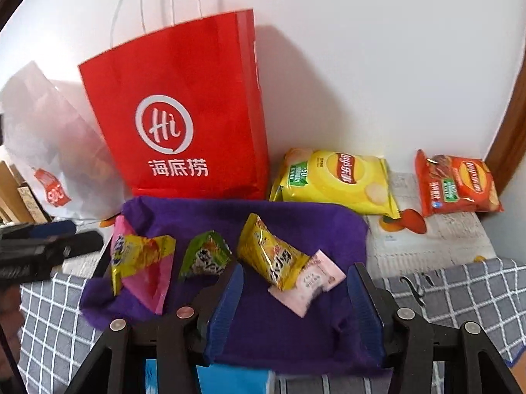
Prompt: Measured horizontally, which is nearer the left border of the photo: the green packet at pixel column 208, row 254 or the pink snack packet at pixel column 319, row 275?
[A] the pink snack packet
[B] the green packet
Response: [B] the green packet

Prompt: If this picture were rotated 180 degrees, would the pink snack packet at pixel column 319, row 275 end up to the left or right of the green packet at pixel column 208, row 254?
[A] left
[B] right
Response: [A] left

